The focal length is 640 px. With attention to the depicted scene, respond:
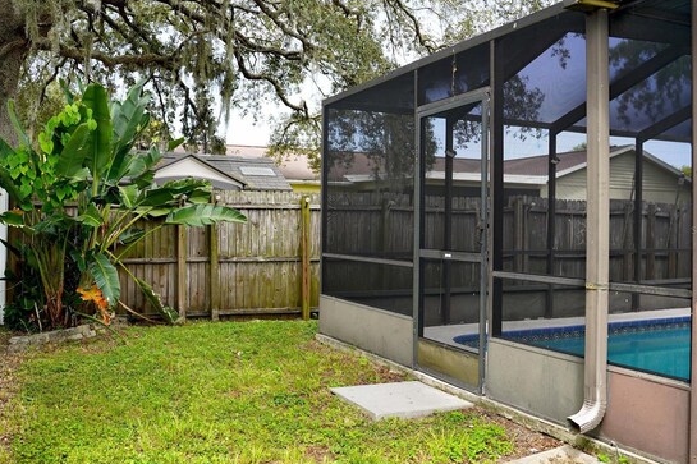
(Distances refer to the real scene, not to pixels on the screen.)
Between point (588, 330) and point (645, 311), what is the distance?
0.31 m

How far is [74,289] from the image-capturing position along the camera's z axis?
6.98 metres

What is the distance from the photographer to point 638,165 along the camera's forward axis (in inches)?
136

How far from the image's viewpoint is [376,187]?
607cm

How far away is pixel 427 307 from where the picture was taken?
17.3 ft

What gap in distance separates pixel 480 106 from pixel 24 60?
8307 millimetres

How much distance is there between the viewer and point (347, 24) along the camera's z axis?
10214 millimetres

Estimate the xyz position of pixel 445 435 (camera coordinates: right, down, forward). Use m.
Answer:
(0.60, 1.25, 3.94)

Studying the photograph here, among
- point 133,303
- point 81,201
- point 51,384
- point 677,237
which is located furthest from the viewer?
point 133,303

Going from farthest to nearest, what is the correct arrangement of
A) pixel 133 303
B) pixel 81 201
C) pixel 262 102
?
1. pixel 262 102
2. pixel 133 303
3. pixel 81 201

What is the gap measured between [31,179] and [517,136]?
478 centimetres

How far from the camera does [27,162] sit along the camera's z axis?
6361 mm

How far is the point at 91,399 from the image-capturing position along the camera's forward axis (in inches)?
180

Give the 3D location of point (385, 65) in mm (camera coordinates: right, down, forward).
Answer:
(613, -2763, 10604)

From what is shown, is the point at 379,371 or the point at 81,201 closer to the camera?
the point at 379,371

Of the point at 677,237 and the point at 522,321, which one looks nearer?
the point at 677,237

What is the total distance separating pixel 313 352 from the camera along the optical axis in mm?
6499

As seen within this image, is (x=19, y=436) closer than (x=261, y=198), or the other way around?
(x=19, y=436)

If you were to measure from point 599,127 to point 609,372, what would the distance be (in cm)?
137

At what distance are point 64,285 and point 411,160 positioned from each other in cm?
414

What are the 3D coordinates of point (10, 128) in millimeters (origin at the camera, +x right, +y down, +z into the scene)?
(-5067, -1555, 9394)

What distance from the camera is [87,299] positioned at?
22.1 feet

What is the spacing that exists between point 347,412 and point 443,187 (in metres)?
1.91
